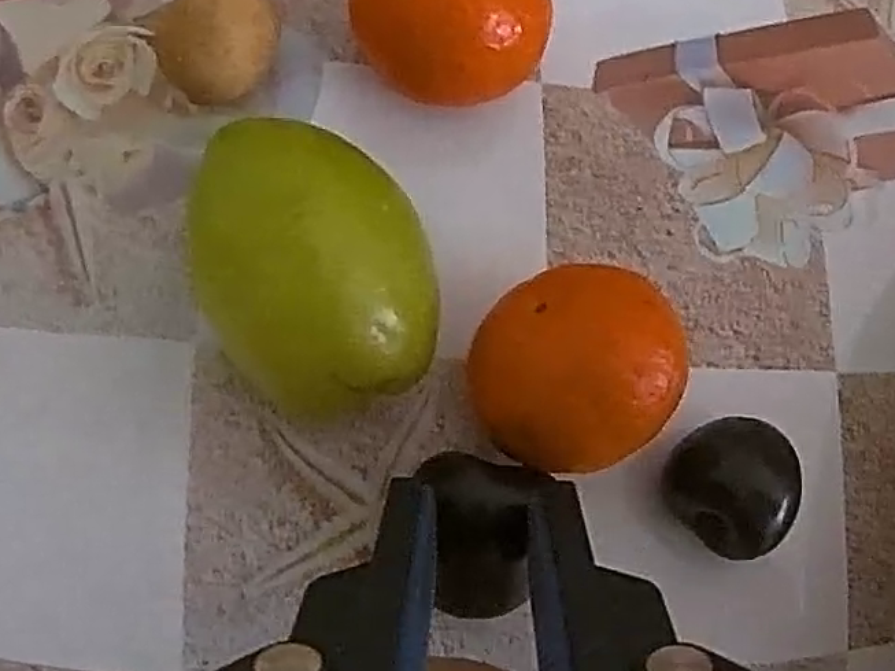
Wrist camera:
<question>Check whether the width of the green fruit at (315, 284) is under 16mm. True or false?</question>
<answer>False.</answer>
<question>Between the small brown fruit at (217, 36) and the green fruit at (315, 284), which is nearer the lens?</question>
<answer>I'd say the green fruit.</answer>
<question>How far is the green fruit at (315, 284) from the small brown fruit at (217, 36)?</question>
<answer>They're about 56mm apart.</answer>
